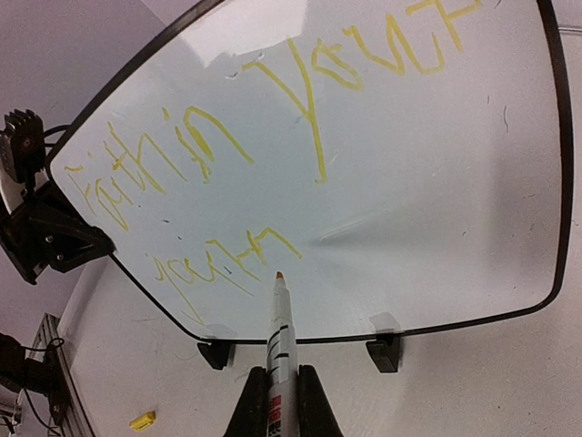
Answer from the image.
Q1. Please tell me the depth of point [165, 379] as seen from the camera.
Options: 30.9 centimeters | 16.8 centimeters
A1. 30.9 centimeters

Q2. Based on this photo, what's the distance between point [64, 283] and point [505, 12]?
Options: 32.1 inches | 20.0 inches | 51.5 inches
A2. 32.1 inches

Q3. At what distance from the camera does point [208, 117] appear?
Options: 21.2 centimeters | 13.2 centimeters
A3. 13.2 centimeters

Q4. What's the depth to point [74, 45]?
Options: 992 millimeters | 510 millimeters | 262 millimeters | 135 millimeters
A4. 510 millimeters

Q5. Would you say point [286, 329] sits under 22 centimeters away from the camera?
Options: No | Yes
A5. Yes

